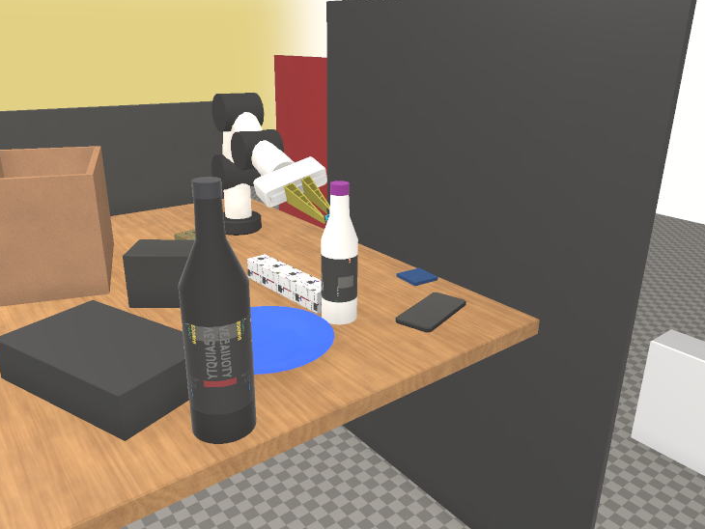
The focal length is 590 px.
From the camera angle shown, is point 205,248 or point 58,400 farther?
point 58,400

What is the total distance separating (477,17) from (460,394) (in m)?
0.994

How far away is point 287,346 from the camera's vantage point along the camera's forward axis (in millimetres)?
892

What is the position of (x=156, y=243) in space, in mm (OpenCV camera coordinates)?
(-347, -37, 1046)

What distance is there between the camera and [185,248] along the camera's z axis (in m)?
1.024

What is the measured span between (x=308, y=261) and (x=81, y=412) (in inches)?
23.90

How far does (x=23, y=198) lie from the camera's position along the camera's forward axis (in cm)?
97.6

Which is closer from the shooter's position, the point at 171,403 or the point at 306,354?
the point at 171,403

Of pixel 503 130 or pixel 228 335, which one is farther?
pixel 503 130

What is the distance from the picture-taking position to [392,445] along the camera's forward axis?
78.26 inches

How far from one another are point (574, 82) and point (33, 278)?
3.592 ft

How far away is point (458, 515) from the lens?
5.866 feet

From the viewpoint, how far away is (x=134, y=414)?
689 mm

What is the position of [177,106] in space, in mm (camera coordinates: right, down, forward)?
(-467, -420, 1564)

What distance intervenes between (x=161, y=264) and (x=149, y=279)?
3.5 centimetres

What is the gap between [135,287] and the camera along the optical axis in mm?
1008

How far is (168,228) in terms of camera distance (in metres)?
1.451
